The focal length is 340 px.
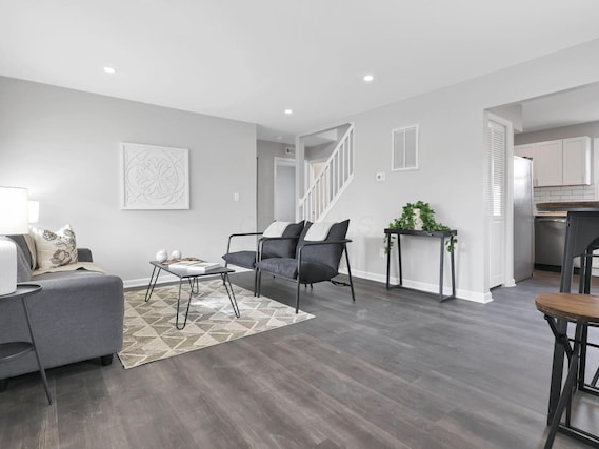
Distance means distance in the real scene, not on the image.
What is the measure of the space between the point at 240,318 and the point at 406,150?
299cm

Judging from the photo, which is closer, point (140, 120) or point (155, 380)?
point (155, 380)

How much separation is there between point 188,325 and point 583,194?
656cm

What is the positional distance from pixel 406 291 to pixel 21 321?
3.71 meters

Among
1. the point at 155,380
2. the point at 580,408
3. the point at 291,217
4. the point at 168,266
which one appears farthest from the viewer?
the point at 291,217

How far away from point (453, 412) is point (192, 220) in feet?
14.1

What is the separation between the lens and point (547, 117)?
5288 millimetres

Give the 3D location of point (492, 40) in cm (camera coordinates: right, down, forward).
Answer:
(167, -160, 290)

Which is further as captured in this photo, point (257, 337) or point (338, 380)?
point (257, 337)

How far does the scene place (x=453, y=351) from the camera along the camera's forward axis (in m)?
2.40

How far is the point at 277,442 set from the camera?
57.9 inches

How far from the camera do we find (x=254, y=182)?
19.0 feet

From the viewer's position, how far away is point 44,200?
3.99 m

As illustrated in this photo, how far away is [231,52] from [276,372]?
279 cm

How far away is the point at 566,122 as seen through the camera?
5602mm

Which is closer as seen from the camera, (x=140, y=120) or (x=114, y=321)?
(x=114, y=321)

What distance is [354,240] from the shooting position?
5.26 meters

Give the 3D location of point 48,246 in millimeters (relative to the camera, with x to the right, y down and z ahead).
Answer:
(-2411, 213, 3287)

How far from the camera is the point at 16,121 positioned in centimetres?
383

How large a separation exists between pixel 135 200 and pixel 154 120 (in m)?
1.16

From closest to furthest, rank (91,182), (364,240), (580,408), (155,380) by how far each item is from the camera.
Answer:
(580,408) < (155,380) < (91,182) < (364,240)

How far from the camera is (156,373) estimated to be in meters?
2.13

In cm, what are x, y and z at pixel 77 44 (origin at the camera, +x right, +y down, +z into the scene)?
(-197, -159, 302)
